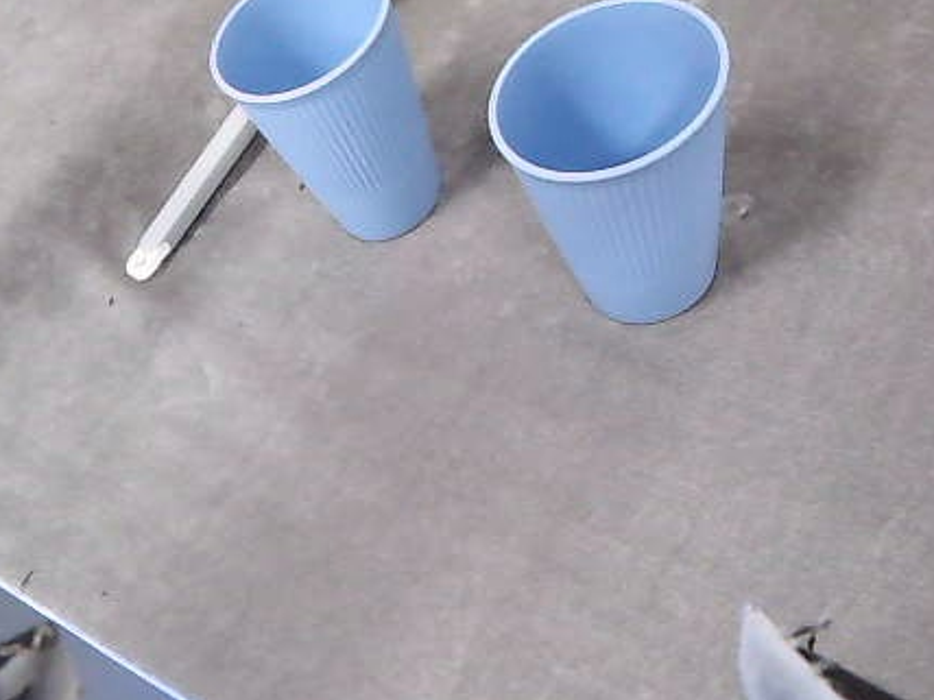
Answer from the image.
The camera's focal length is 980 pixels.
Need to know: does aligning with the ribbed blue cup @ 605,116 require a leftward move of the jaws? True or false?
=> false
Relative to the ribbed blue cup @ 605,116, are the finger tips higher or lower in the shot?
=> lower
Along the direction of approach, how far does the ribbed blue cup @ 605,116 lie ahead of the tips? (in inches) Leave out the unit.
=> 11.9
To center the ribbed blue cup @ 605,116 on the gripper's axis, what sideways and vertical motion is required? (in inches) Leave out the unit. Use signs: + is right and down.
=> 3.0, -2.3
